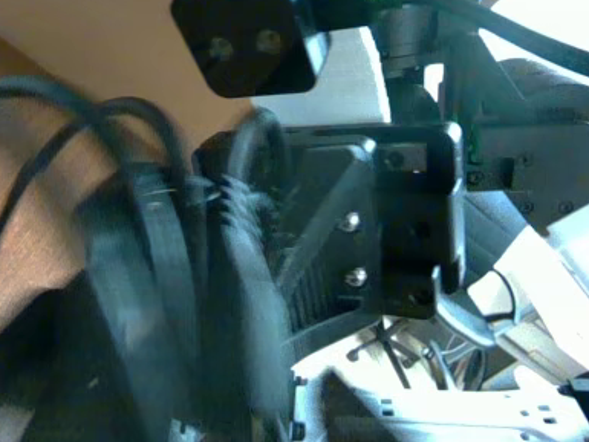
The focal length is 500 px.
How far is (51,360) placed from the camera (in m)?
0.095

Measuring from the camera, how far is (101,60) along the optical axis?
0.757 m

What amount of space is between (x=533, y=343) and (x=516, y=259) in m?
0.476

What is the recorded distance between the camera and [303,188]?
0.513 feet

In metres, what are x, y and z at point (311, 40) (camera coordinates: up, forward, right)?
(0.057, 0.158, 0.005)

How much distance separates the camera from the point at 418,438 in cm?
35.3

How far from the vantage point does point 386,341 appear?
2990 millimetres

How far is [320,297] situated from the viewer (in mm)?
169

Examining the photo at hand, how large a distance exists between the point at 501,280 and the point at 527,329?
29.7 centimetres

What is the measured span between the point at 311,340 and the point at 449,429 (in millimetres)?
245

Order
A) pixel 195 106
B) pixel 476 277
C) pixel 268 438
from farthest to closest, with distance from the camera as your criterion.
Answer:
1. pixel 476 277
2. pixel 195 106
3. pixel 268 438

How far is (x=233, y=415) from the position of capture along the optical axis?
87mm

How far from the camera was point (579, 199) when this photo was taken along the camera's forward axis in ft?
0.850

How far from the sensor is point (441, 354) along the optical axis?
2.950 metres

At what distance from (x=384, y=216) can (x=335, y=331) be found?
1.91 inches

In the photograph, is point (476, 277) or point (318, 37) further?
point (476, 277)

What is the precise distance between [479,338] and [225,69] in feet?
9.179

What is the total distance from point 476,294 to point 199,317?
10.241ft

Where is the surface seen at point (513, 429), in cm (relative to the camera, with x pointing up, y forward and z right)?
(-13.7, 35.0, 14.2)

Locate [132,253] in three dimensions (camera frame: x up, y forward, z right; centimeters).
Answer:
(-0.6, 9.2, -3.1)

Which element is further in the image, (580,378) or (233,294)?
(580,378)

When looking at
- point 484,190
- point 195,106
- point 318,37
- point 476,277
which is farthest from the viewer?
point 476,277

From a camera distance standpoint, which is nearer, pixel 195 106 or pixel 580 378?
pixel 580 378
